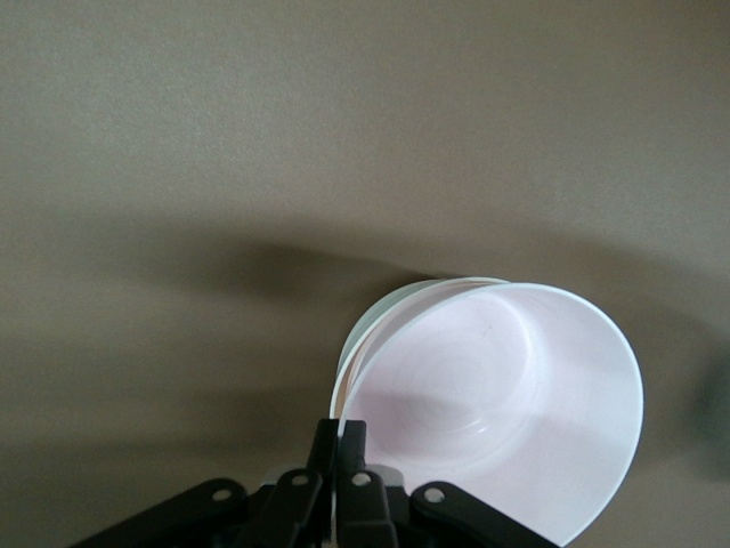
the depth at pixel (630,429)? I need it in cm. 17.1 centimetres.
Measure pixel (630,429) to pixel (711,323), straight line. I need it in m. 0.172 metres.
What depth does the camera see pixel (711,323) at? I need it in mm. 288 millimetres.
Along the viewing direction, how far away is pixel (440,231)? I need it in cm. 22.9 centimetres.
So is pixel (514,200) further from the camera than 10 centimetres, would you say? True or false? True.
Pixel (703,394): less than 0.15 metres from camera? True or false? False.
